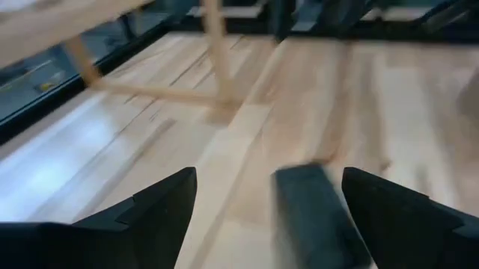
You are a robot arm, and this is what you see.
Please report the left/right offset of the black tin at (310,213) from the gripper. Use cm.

2.1 centimetres to the right.

